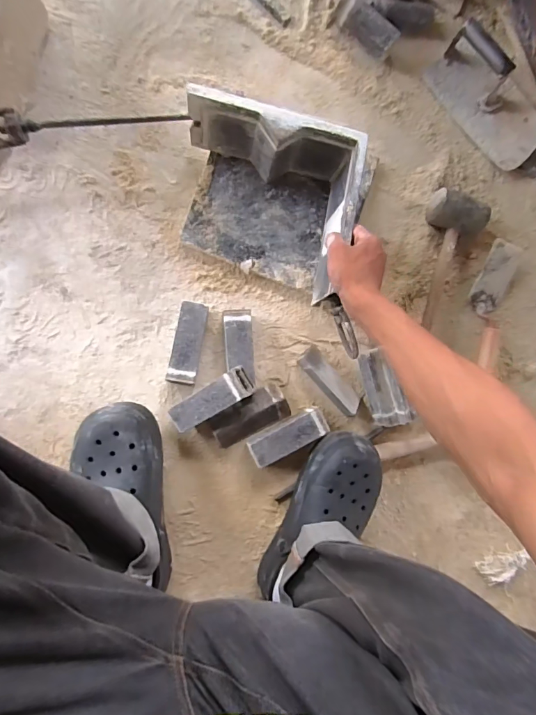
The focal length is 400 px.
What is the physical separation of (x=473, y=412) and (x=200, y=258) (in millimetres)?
439

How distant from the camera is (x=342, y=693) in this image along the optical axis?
28.5 centimetres

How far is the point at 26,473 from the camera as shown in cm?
33.4

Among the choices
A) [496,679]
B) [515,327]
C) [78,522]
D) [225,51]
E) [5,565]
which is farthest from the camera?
[515,327]

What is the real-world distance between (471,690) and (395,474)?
0.438 m

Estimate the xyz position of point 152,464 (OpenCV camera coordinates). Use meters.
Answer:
(-0.150, 0.139, 0.527)

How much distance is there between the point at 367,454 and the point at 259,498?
0.177 metres

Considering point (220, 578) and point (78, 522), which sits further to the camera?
point (220, 578)

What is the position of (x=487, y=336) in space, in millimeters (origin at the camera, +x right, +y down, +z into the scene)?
(356, -34, 645)

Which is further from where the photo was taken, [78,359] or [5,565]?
[78,359]

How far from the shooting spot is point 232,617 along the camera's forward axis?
39.8 cm

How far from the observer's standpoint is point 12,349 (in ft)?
1.865

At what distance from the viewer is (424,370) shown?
388mm

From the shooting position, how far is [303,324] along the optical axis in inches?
25.09

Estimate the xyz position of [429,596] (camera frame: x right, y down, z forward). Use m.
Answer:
(0.128, 0.189, 0.314)

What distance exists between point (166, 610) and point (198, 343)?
320 mm

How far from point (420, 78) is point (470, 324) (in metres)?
0.423

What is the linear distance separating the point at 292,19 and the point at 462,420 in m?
0.685

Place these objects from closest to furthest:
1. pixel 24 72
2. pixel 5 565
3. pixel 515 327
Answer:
1. pixel 5 565
2. pixel 24 72
3. pixel 515 327

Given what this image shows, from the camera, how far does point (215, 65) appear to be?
0.641 metres

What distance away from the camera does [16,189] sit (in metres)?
0.586

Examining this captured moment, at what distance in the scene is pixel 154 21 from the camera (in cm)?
62.3

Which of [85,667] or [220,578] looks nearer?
[85,667]
